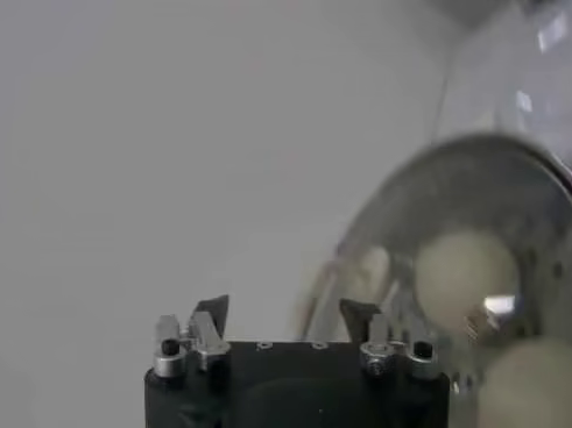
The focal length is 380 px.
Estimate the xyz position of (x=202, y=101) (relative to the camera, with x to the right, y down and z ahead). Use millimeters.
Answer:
(-139, -185, 627)

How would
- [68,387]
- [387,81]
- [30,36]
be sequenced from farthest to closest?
[387,81] → [30,36] → [68,387]

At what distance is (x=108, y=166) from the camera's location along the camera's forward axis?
0.555 m

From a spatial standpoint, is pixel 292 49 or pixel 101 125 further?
pixel 292 49

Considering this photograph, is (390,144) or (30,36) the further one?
(390,144)

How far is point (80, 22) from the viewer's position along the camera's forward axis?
1.931 ft

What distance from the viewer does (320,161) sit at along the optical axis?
683 millimetres

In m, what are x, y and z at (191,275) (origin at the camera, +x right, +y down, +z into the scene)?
(-0.140, 0.090, 0.560)

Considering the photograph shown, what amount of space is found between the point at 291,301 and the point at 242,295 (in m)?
0.081

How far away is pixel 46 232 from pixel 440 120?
0.747 meters

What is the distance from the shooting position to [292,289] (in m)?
0.613

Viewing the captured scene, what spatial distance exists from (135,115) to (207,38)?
194mm

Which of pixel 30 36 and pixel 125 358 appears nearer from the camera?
pixel 125 358

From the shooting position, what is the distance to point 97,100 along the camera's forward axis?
22.48 inches

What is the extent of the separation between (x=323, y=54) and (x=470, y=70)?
0.344 m

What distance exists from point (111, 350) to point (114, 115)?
345mm

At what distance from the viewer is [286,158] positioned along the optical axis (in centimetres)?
65.9

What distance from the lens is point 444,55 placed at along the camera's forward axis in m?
0.850

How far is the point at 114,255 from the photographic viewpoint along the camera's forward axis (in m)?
0.531

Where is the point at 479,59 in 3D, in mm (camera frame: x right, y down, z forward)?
(414, -330, 840)

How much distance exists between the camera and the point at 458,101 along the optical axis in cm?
83.2

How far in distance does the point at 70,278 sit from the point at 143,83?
12.59 inches

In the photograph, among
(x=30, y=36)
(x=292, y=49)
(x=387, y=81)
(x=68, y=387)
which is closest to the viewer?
(x=68, y=387)
